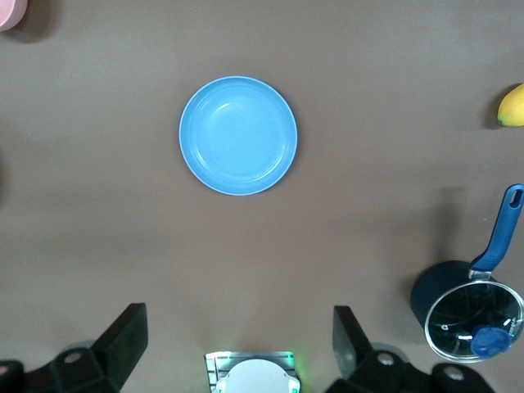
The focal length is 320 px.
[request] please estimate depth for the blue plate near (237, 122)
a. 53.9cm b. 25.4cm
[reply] a
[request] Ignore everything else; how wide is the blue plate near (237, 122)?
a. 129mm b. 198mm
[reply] b
